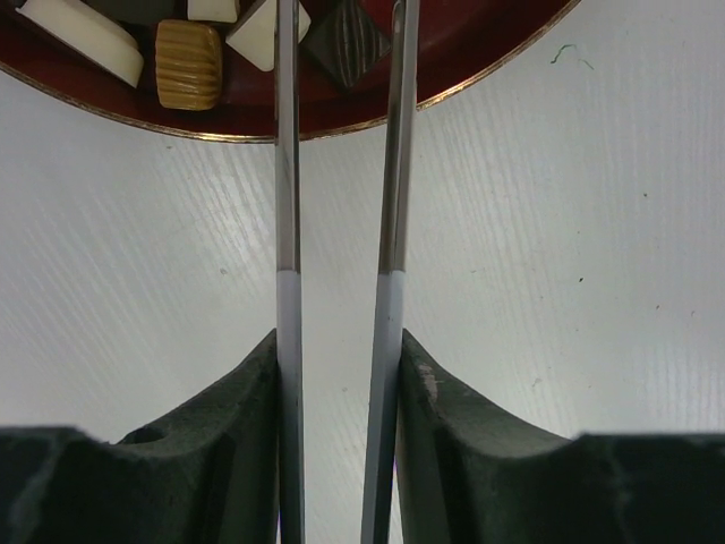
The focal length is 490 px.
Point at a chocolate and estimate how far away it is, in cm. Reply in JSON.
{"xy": [187, 40], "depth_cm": 15.9}
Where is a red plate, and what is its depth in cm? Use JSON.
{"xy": [477, 31], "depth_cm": 18.0}
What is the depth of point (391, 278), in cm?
11.2
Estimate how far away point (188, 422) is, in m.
0.079
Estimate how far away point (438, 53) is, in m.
0.184
